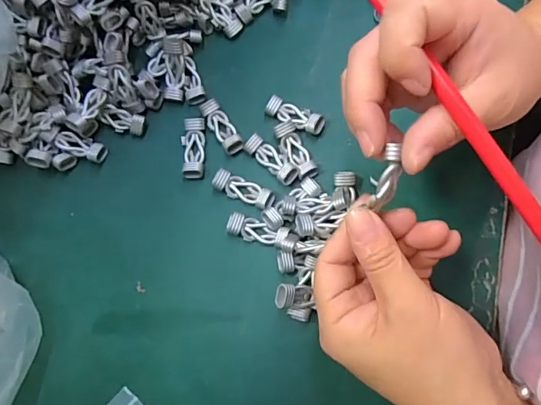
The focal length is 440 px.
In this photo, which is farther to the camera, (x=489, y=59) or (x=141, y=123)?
(x=141, y=123)

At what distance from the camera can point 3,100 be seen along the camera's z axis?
332 mm

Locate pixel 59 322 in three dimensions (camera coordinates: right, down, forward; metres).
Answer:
(-0.144, 0.083, 0.313)

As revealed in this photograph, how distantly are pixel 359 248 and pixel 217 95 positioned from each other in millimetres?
184

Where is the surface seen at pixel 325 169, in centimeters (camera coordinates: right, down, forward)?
(4.0, -2.4, 31.5)

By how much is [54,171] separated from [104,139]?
0.04 metres

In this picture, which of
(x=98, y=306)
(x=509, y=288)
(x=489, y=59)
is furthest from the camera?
(x=98, y=306)

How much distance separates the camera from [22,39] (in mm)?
332

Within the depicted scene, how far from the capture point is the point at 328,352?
0.22 m

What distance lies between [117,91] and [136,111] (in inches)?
0.73

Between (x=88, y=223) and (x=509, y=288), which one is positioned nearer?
(x=509, y=288)

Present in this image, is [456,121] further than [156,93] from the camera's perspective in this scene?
No

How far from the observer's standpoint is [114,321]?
1.009 ft

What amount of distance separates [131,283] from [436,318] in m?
0.21

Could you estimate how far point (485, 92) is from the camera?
19.6cm

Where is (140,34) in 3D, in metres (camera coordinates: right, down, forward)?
(-0.101, -0.131, 0.352)

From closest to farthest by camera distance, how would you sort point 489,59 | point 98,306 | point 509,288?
point 489,59
point 509,288
point 98,306

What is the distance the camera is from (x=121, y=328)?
0.30 meters

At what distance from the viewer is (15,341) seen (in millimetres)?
285

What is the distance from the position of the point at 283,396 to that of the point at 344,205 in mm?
131

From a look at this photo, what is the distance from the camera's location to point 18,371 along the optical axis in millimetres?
281

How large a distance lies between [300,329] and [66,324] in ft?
0.53

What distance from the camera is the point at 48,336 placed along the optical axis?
31.2cm
